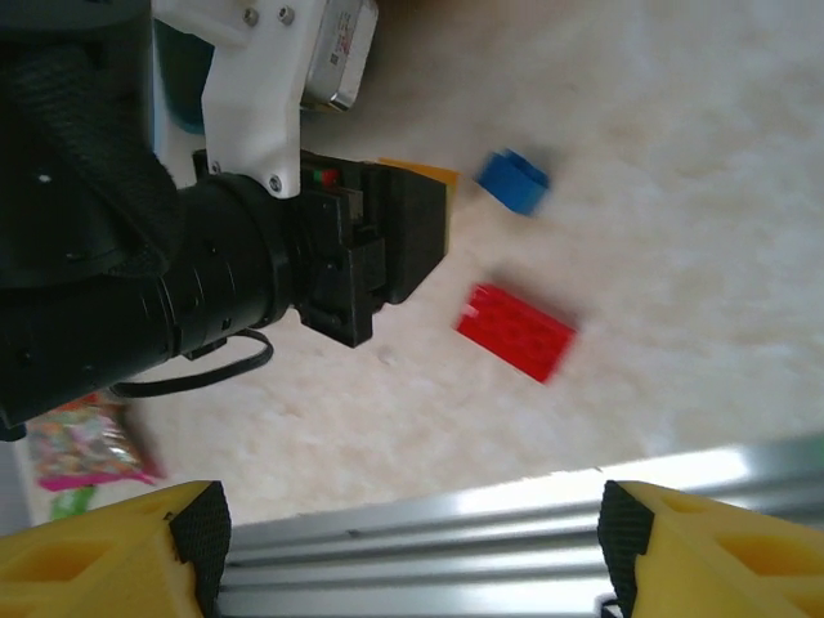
Input: If the photo is revealed on screen with a downward wipe, which of the red lego at pixel <531, 340> or the blue lego at pixel <516, 183> shows up first?
A: the blue lego B: the red lego
Output: A
Input: Suppose a check flags an error unless the red lego at pixel <531, 340> sits right of the gripper from the camera's view. Would the check pass?
A: yes B: no
Output: A
